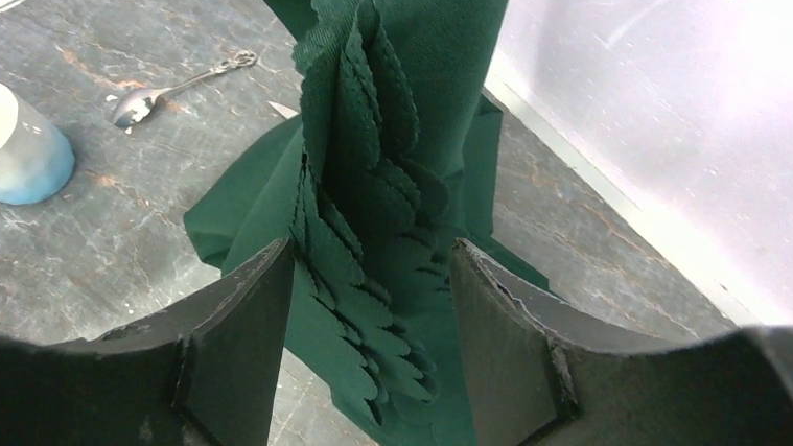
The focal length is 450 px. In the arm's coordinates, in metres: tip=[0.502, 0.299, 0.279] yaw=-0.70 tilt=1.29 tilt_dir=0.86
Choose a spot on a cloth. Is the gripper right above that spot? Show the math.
Cloth: at (363, 180)
Where the gripper would land: (369, 247)
Gap right in the picture ≈ -0.003 m
Gap up in the picture ≈ 0.012 m
Picture right, in the arm's axes = (cos(yaw), sin(yaw)) = (cos(-0.70), sin(-0.70)) = (0.765, -0.644)
Picture up, in the arm's axes = (-sin(yaw), cos(yaw)) = (0.644, 0.765)
Move = gap right × picture right + gap up × picture up = -0.003 × (0.765, -0.644) + 0.012 × (0.644, 0.765) = (0.005, 0.011) m
New position = tip + move = (0.502, 0.299) + (0.005, 0.011) = (0.507, 0.310) m
Length of the move = √(0.005² + 0.011²) = 0.012 m
Lined up (within 0.02 m)? 0.012 < 0.02, so yes
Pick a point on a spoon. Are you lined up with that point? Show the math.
Spoon: at (138, 101)
Where the gripper would land: (369, 247)
Gap right in the picture ≈ -0.236 m
Gap up in the picture ≈ 0.233 m
Picture right, in the arm's axes = (cos(yaw), sin(yaw)) = (cos(-0.70), sin(-0.70)) = (0.765, -0.644)
Picture up, in the arm's axes = (-sin(yaw), cos(yaw)) = (0.644, 0.765)
Move = gap right × picture right + gap up × picture up = -0.236 × (0.765, -0.644) + 0.233 × (0.644, 0.765) = (-0.030, 0.330) m
New position = tip + move = (0.502, 0.299) + (-0.030, 0.330) = (0.472, 0.629) m
Length of the move = √((-0.030)² + 0.330²) = 0.331 m
Lined up (within 0.02 m)? 0.331 ≥ 0.02, so no
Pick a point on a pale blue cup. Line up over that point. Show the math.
Pale blue cup: at (3, 153)
Where the gripper would land: (369, 247)
Gap right in the picture ≈ -0.290 m
Gap up in the picture ≈ 0.130 m
Picture right, in the arm's axes = (cos(yaw), sin(yaw)) = (cos(-0.70), sin(-0.70)) = (0.765, -0.644)
Picture up, in the arm's axes = (-sin(yaw), cos(yaw)) = (0.644, 0.765)
Move = gap right × picture right + gap up × picture up = -0.290 × (0.765, -0.644) + 0.130 × (0.644, 0.765) = (-0.138, 0.286) m
New position = tip + move = (0.502, 0.299) + (-0.138, 0.286) = (0.364, 0.585) m
Length of the move = √((-0.138)² + 0.286²) = 0.318 m
Lined up before moving (within 0.02 m)? 0.318 ≥ 0.02, so no
